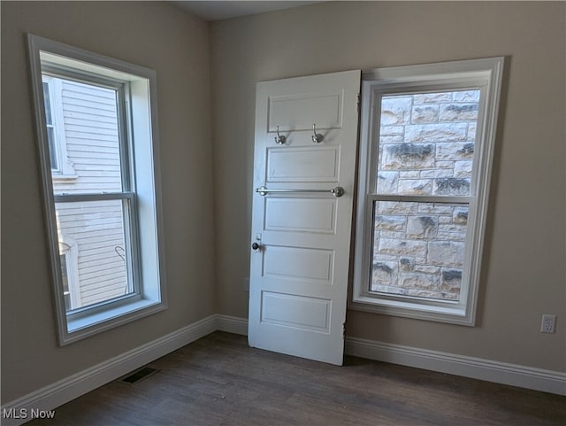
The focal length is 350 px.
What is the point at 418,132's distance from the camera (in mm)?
2537

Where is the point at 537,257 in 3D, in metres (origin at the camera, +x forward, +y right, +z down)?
(2.22, 1.61, 0.28)

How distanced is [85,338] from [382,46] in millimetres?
2753

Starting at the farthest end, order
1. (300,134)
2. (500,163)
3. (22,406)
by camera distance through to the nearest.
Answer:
1. (300,134)
2. (500,163)
3. (22,406)

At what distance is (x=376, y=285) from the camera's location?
9.02ft

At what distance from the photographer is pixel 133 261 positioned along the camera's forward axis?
2.69 m

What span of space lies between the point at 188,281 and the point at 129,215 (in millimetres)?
745

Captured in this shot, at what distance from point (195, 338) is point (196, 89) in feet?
6.95

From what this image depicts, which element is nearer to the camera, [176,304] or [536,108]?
[536,108]

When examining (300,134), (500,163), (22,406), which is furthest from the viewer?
(300,134)

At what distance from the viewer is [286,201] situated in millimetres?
2746

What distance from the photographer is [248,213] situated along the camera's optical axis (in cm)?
304

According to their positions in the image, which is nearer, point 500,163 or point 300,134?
point 500,163

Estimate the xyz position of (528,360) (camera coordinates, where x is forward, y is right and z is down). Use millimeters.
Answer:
(2309, 1610, 963)

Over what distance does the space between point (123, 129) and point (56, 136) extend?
514 millimetres

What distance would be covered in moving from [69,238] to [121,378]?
3.33 feet

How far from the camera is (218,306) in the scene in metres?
3.27

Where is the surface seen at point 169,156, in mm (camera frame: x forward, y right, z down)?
(2727, -881, -439)

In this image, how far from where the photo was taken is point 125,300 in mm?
2615

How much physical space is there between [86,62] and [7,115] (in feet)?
1.90

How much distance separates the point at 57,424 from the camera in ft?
6.31

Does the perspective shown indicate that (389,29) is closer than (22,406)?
No

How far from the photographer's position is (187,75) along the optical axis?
2832mm
